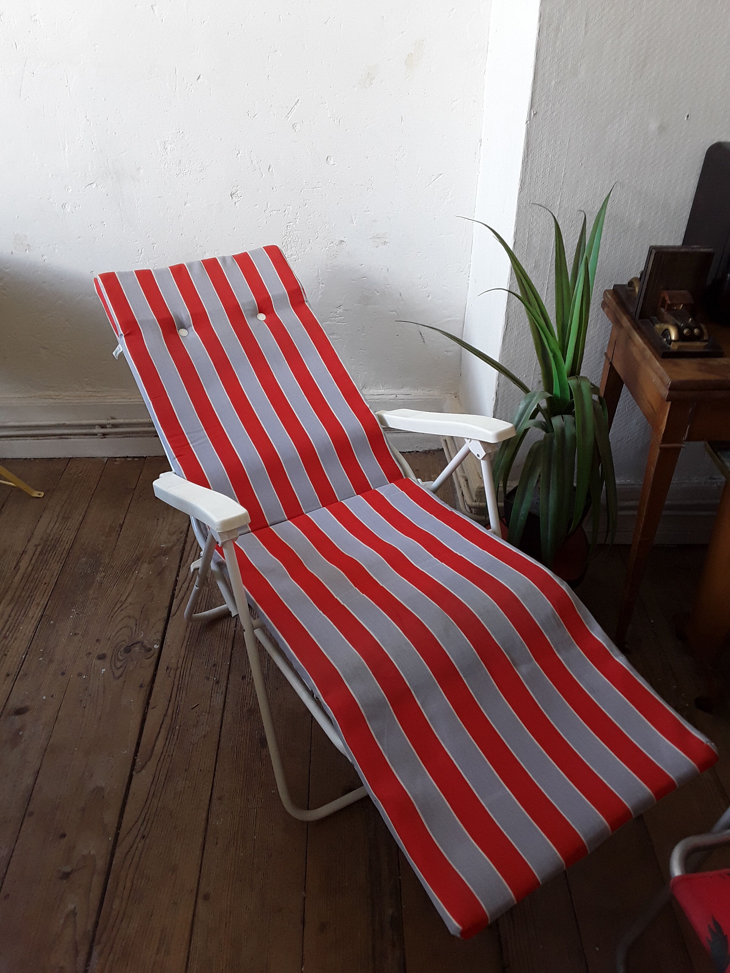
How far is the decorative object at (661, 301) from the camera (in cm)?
147.1
